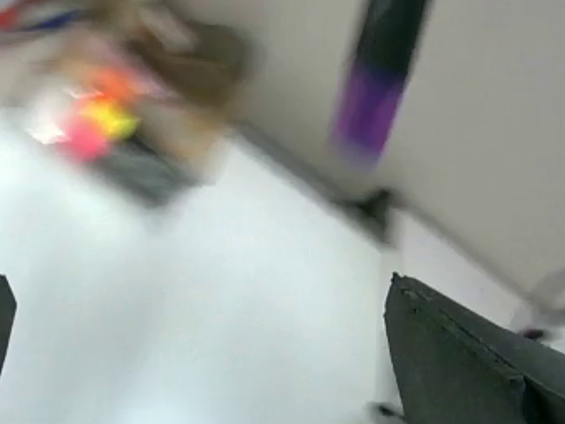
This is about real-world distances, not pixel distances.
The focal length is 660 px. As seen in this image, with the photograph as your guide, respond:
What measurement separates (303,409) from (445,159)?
369 mm

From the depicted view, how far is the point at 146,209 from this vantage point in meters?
0.568

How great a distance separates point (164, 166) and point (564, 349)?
1.176ft

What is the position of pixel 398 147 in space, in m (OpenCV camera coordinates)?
(0.136, -0.076, 0.793)

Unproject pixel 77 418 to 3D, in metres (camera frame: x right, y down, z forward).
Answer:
(-0.139, 0.140, 0.433)

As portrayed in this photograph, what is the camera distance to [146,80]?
2.049 ft

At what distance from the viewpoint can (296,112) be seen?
77.6 centimetres

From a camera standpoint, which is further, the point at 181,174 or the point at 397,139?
the point at 397,139

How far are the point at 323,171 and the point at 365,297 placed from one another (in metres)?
0.190

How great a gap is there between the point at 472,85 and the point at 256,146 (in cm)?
24.1

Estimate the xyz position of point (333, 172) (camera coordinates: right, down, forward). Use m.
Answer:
(0.062, -0.049, 0.831)

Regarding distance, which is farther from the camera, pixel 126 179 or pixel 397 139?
pixel 397 139

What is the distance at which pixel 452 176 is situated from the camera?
0.810 meters

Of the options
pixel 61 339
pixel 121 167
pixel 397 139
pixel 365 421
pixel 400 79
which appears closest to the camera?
pixel 400 79

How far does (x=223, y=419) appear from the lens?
51.0cm

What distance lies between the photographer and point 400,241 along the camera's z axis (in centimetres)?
79.4

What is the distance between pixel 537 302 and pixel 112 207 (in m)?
0.635

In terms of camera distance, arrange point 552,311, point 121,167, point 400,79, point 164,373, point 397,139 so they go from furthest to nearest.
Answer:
1. point 552,311
2. point 397,139
3. point 121,167
4. point 164,373
5. point 400,79

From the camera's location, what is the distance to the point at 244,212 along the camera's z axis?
651 millimetres

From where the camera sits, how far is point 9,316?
14.6 cm

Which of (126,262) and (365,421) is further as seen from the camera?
(365,421)

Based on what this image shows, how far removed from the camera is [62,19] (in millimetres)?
607

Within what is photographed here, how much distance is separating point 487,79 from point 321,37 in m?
0.182
